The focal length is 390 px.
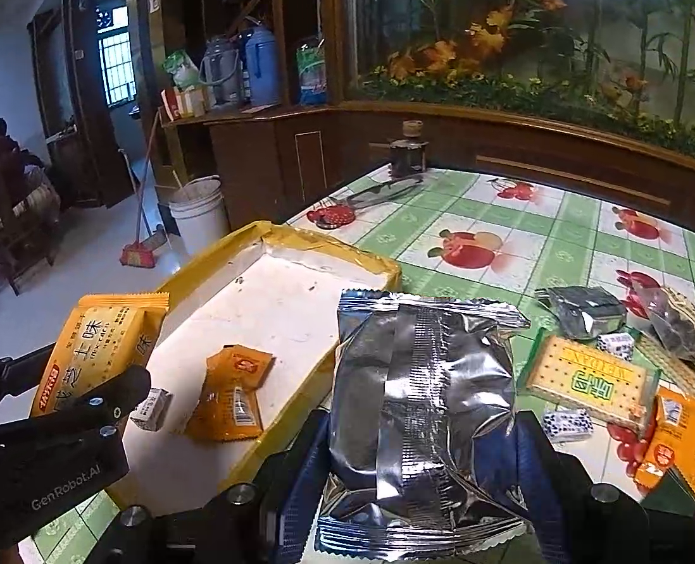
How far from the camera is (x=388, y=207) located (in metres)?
0.533

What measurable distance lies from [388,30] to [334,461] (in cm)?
148.8

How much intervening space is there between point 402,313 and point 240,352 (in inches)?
8.24

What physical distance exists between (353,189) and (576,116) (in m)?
0.909

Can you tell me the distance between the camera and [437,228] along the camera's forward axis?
0.470 metres

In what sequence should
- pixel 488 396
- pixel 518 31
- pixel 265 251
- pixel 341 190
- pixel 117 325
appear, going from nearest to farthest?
pixel 488 396
pixel 117 325
pixel 265 251
pixel 341 190
pixel 518 31

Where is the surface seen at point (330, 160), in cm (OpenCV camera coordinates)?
(-8.2, -49.2, 153.1)

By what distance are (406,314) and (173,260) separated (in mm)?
2203

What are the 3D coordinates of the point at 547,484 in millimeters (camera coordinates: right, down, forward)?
(43, 45, 70)

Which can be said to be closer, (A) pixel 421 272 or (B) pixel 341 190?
(A) pixel 421 272

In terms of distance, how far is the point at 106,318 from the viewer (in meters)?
0.195

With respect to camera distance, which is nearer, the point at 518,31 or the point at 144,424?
the point at 144,424

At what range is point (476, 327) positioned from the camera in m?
0.122

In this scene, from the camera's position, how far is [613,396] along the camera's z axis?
0.702 ft

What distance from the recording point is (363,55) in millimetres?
1321

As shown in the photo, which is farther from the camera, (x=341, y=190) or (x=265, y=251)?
(x=341, y=190)

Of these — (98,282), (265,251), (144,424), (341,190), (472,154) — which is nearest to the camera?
(144,424)

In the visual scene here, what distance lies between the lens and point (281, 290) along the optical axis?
0.391 m

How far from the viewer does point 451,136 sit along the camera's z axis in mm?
1225

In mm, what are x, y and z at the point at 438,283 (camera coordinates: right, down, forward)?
(90, 1, 378)

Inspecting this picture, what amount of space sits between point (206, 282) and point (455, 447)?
34.2 centimetres

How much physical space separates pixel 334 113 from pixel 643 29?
113.9 centimetres

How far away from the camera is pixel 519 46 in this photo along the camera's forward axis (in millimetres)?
990
